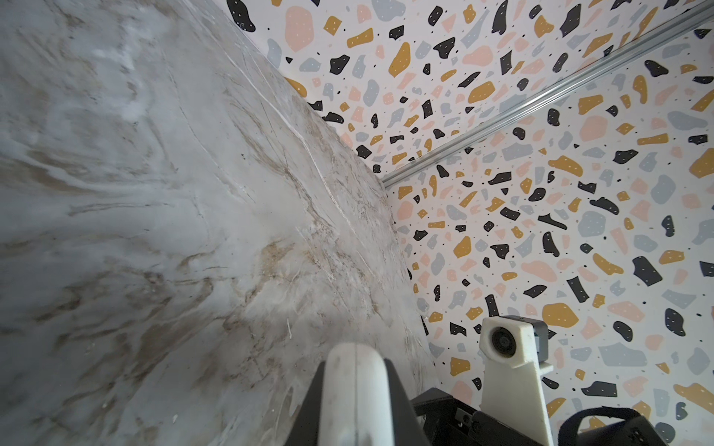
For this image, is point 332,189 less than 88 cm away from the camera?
Yes.
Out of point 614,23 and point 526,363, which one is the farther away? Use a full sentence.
Between point 614,23 and point 526,363, the greater distance from the camera belongs to point 614,23.
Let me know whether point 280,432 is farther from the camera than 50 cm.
No.
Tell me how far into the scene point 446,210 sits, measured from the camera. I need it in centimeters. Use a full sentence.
Judging by eye, point 446,210 is 75.1 cm from the camera.
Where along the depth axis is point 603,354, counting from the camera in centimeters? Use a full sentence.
The range from the camera to point 603,354 is 53.7 cm.
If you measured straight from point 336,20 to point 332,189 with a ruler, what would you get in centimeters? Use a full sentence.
In the real scene, point 336,20 and point 332,189 are separated by 26.4 cm, point to point.
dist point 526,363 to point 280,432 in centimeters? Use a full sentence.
The distance of point 526,363 from point 280,432 is about 19.8 cm.
